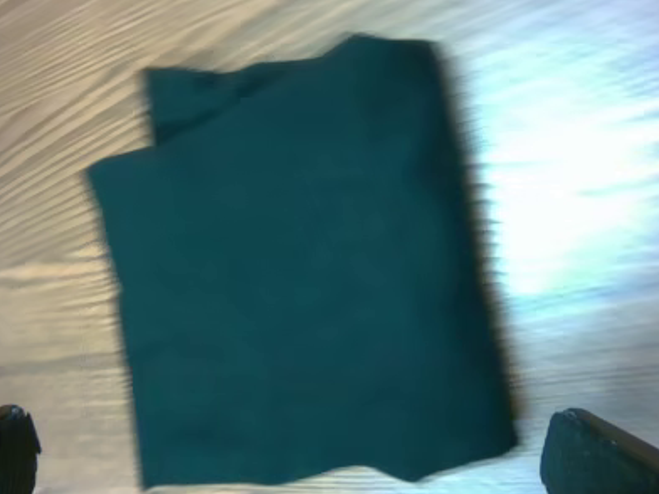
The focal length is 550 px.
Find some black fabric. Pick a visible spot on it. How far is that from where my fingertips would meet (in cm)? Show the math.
Where the fingertips would meet: pixel (288, 436), depth ≈ 9.5 cm
Black fabric: pixel (311, 333), depth ≈ 24.5 cm
Ahead = object depth - fingertip depth = 24.5 - 9.5 = 15.0 cm
Right of the fingertips ≈ 1.0 cm
Down from the fingertips ≈ 0.9 cm
Distance = √(ahead² + right² + down²) = √(15.0² + 1.0² + 0.9²) = 15.1 cm
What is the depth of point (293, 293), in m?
0.247
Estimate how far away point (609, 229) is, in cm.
23.6
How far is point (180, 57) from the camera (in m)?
0.348
